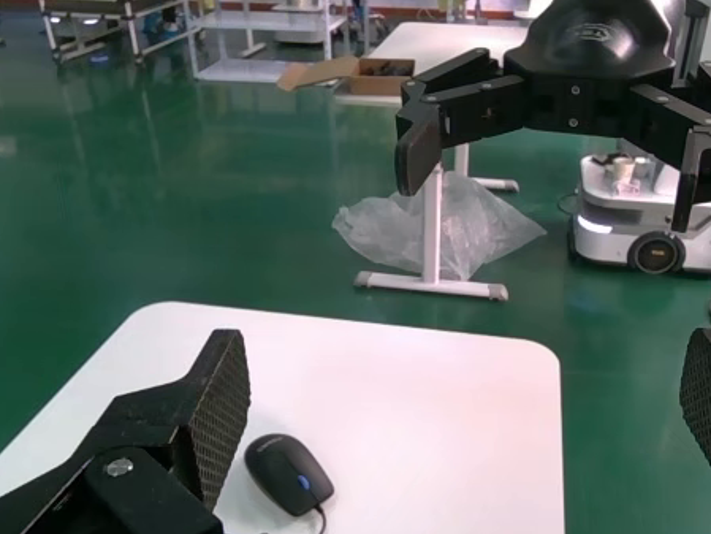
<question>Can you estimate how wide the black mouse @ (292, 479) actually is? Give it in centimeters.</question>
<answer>5.2 cm</answer>
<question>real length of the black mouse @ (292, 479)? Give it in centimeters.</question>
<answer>7.9 cm</answer>
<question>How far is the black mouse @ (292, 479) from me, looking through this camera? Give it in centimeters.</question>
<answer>61.1 cm</answer>
